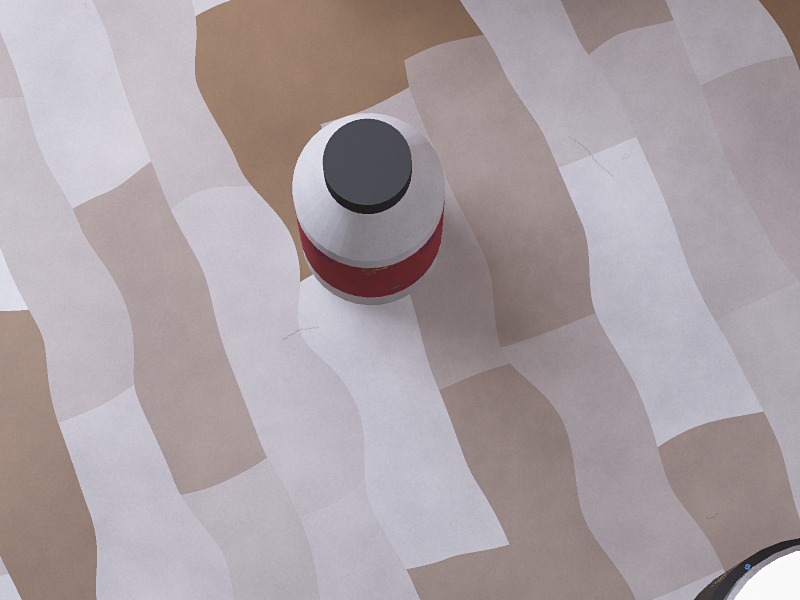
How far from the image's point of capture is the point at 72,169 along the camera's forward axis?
899 mm

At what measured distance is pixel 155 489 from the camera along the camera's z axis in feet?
2.870

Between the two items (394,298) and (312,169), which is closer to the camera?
(312,169)

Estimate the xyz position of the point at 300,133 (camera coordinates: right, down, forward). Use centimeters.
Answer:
(-3.8, -6.4, 90.2)

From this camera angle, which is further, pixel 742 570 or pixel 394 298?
pixel 394 298

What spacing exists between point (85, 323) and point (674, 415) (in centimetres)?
22.5

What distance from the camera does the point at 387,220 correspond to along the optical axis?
80.0 centimetres

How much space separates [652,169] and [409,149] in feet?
0.483

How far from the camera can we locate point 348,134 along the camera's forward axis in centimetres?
78.7

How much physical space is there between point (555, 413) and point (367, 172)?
14.6 cm

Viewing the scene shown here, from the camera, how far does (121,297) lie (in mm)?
889

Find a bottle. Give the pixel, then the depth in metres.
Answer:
(369, 207), 0.786 metres

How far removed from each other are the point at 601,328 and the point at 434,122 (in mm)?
103

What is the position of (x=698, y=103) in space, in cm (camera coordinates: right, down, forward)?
(11.5, -7.6, 90.4)

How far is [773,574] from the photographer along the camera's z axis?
76.7 centimetres

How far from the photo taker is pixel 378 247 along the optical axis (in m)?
0.808

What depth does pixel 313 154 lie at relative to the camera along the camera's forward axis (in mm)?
812

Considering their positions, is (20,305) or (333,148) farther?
(20,305)
